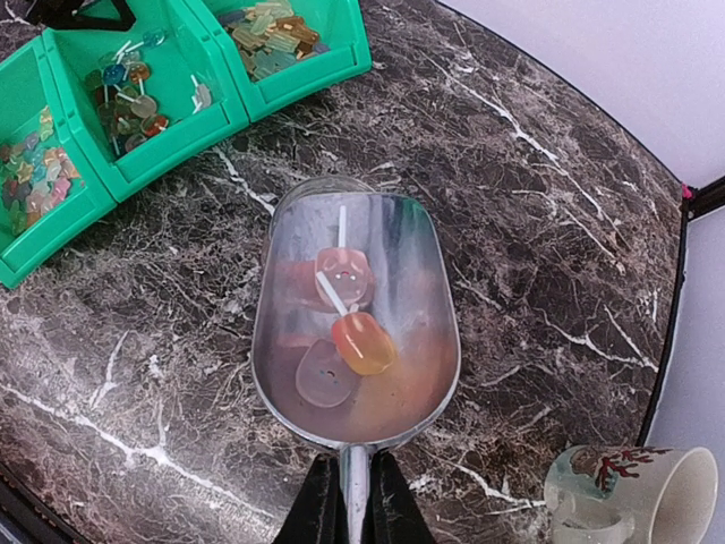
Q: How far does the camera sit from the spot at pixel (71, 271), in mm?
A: 273
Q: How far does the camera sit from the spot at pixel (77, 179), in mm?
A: 266
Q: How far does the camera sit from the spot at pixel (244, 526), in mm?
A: 247
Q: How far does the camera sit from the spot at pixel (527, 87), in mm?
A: 406
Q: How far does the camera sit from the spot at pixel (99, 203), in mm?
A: 241
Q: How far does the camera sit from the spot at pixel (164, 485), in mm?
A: 245
